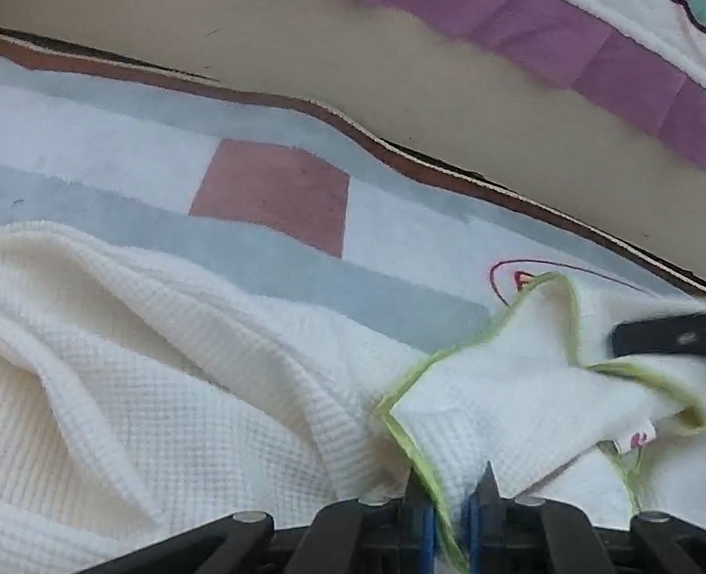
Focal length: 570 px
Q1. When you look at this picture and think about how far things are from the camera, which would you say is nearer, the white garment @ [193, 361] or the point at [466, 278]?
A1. white garment @ [193, 361]

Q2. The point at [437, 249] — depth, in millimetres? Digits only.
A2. 274

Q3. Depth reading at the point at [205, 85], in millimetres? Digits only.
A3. 309

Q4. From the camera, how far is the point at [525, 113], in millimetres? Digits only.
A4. 326

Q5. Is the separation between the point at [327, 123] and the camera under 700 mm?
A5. Yes.

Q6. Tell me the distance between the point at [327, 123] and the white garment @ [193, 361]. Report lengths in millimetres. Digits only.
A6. 207

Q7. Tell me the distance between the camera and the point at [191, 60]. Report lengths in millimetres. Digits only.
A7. 309

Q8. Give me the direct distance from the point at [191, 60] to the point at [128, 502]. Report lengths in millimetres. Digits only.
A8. 268

